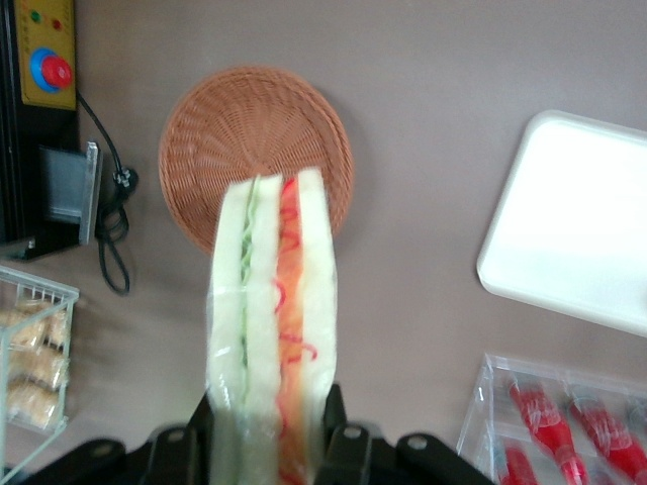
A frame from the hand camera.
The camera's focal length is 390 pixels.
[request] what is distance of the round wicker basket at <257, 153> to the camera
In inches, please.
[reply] 23.5 inches
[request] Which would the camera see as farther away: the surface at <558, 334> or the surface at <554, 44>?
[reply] the surface at <558, 334>
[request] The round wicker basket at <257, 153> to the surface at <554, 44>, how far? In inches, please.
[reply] 17.2 inches
